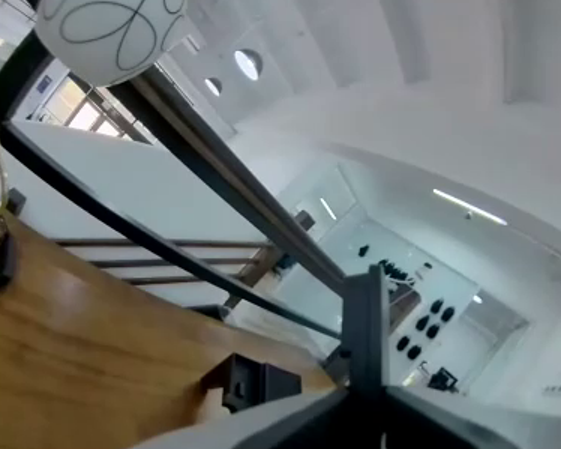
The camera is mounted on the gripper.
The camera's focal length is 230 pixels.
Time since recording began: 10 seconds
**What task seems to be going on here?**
It isn't clear, but the camera seems to be held at a tilt near a wooden surface.

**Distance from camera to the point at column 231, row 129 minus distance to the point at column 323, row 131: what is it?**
~10.3 ft.

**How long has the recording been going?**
10 seconds

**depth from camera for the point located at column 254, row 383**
~0.9 ft.

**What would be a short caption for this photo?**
Tilted view of a bright white room

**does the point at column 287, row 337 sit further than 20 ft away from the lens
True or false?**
False.

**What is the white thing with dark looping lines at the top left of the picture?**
Possibly a lampshade or a bowl

